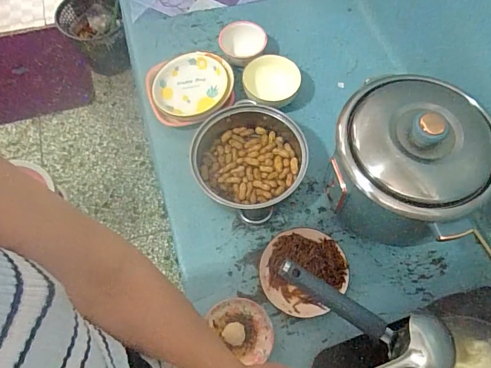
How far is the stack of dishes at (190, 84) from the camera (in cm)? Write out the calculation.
Edges: (145, 89), (234, 89)
Real size ≈ 21.2 cm
Size in the image = 234 - 145 = 89 px
Focal length ≈ 390 px
Distance from the camera = focal length × real size / size in the image = 390 × 21.2 / 89 = 92.9 cm
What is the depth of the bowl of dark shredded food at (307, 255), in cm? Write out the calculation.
Edges: (258, 272), (349, 272)
Real size ≈ 17.6 cm
Size in the image = 349 - 258 = 91 px
Distance from the camera = focal length × real size / size in the image = 390 × 17.6 / 91 = 75.4 cm
